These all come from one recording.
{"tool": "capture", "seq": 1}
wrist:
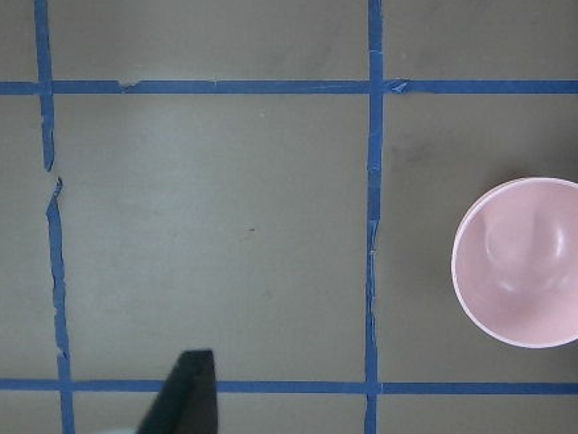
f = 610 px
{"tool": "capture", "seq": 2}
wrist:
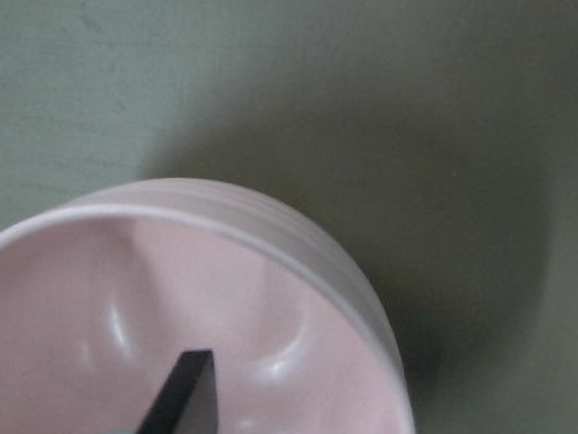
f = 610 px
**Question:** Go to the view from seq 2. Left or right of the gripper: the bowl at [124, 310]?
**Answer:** In the photo, the bowl at [124, 310] is found to the left of the gripper.

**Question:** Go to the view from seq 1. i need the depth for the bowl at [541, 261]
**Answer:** The bowl at [541, 261] is at a depth of 46.7 cm.

